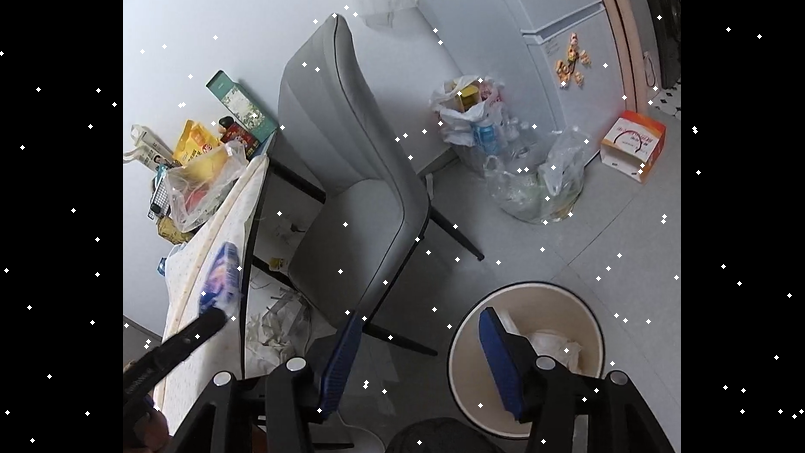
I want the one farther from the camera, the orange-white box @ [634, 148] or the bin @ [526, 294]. The orange-white box.
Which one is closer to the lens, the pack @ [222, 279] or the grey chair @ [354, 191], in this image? The pack.
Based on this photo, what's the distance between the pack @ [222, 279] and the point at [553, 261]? 85.1cm.
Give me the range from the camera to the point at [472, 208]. 107.5cm.
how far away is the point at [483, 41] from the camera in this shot 69.3cm.
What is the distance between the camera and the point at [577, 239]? 72.7cm.
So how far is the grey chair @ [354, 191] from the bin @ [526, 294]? 60.3cm.
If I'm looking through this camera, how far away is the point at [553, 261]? 74.4cm.
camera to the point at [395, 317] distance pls 99.9cm.
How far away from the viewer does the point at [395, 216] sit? 62.1cm.
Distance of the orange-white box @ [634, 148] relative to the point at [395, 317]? 111.2cm.
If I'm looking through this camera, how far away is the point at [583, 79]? 59.2cm.
